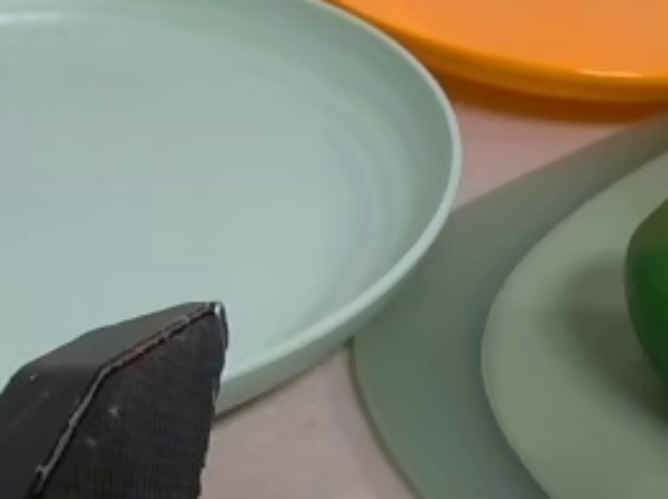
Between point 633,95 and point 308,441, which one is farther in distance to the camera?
point 633,95

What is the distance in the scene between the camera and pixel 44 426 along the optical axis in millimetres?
73

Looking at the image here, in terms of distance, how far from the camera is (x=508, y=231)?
0.221m

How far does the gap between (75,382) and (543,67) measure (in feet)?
0.646

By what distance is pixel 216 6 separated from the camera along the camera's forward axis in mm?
282

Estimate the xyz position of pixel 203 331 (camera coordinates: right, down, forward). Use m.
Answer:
(-0.012, 0.008, 0.100)

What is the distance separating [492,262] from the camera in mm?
211

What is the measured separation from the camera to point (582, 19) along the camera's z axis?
31.8cm

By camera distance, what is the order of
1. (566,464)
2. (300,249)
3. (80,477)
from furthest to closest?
(300,249) > (566,464) > (80,477)

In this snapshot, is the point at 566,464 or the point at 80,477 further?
the point at 566,464

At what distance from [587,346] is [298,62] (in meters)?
0.120

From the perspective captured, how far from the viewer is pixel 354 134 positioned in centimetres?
24.5

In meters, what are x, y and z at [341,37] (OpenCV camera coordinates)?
(0.003, -0.055, 0.262)

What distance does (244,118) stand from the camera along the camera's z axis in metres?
0.255

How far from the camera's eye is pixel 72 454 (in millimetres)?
71

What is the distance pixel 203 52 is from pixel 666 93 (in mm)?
123

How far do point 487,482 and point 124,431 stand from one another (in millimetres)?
96

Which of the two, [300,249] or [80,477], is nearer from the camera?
[80,477]

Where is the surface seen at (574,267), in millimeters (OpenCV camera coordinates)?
(50, 4, 205)

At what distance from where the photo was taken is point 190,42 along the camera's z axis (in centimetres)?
28.0

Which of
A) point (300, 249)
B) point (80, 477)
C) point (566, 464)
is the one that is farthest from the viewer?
point (300, 249)

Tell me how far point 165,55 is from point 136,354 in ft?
0.668

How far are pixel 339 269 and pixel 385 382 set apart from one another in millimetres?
32
